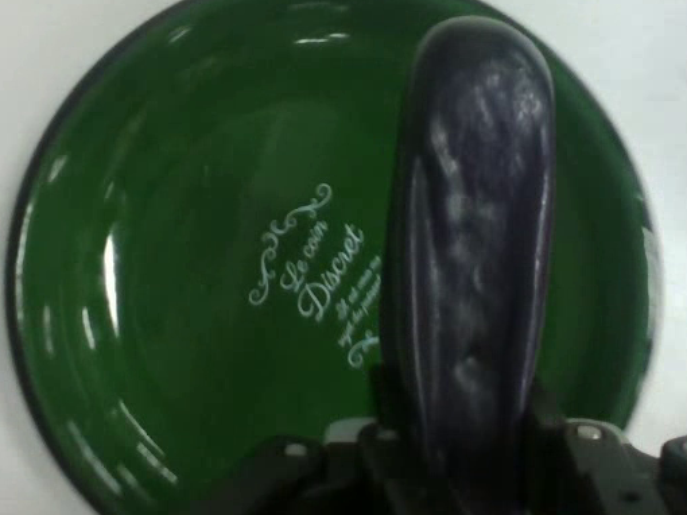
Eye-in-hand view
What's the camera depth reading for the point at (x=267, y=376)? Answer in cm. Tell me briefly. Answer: Close to 30.2 cm.
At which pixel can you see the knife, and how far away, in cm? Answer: No knife in view, so I can't say.
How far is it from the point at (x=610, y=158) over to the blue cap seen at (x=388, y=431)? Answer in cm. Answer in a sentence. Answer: I don't see the blue cap anywhere in the frame.
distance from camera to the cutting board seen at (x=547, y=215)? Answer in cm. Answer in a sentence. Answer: This image doesn't seem to have a cutting board in it.
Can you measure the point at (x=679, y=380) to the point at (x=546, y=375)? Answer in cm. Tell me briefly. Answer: Straight line: 5.5 cm.
